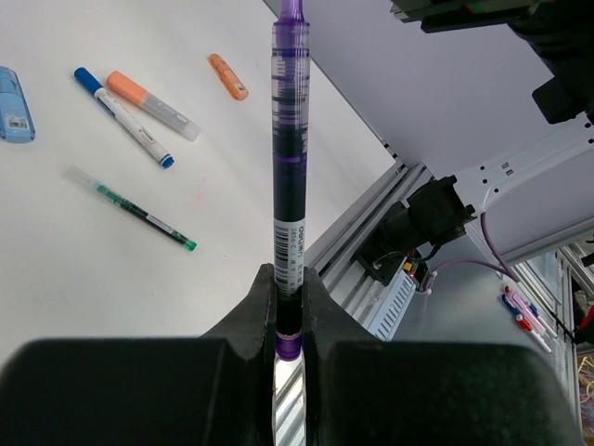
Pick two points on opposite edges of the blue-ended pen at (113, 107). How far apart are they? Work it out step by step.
True size ~ 14.4 cm
Edges: (76, 70), (170, 165)
Apparent size = sqrt((170 - 76)**2 + (165 - 70)**2) = 134 px
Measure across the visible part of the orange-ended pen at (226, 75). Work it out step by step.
True size ~ 8.8 cm
Edges: (210, 55), (245, 98)
Apparent size = sqrt((245 - 210)**2 + (98 - 55)**2) = 55 px
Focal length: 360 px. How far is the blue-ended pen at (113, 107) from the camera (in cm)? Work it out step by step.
Distance = focal length * true size / apparent size = 360 * 14.4 / 134 = 38.7 cm
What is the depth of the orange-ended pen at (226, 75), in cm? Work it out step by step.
Distance = focal length * true size / apparent size = 360 * 8.8 / 55 = 57.6 cm
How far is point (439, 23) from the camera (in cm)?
14.0
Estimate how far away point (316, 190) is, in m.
0.56
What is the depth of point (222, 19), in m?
0.63
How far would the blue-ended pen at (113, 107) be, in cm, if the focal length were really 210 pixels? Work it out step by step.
Distance = focal length * true size / apparent size = 210 * 14.4 / 134 = 22.6 cm
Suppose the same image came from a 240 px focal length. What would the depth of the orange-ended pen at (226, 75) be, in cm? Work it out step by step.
Distance = focal length * true size / apparent size = 240 * 8.8 / 55 = 38.4 cm
